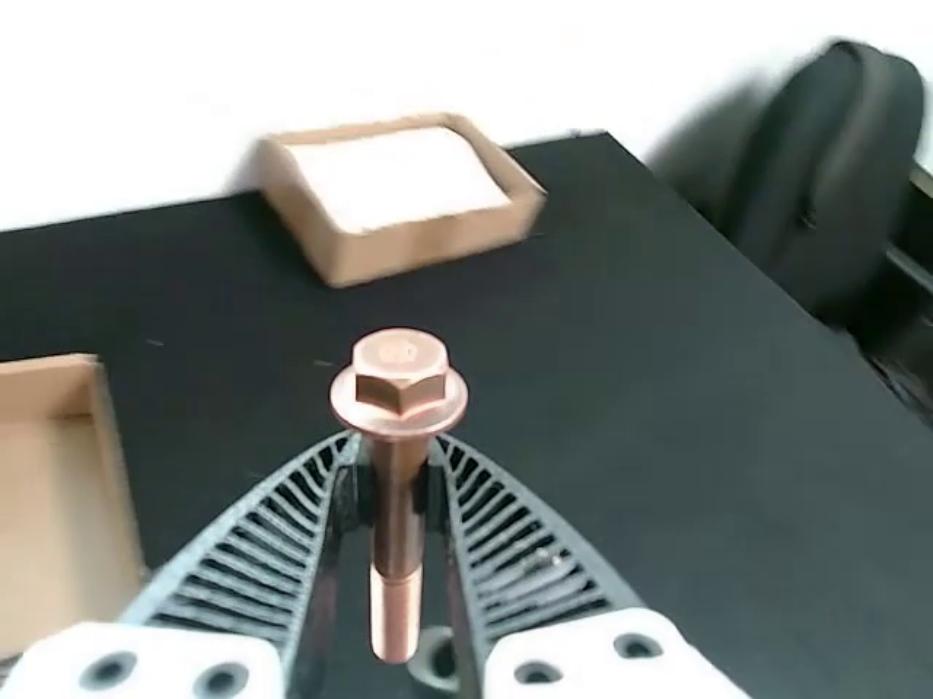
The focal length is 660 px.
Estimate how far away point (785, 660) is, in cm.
38.0
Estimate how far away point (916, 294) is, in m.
1.10
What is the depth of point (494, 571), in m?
0.09
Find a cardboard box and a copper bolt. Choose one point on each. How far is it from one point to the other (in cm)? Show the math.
Cardboard box: pixel (344, 258), depth ≈ 45.3 cm
Copper bolt: pixel (400, 393), depth ≈ 10.9 cm
Gap across the image ≈ 10.2 cm
Depth gap = 45.3 - 10.9 = 34.4 cm
Straight-line distance = sqrt(gap across the image^2 + depth gap^2) = sqrt(10.2^2 + 34.4^2) = 35.9 cm
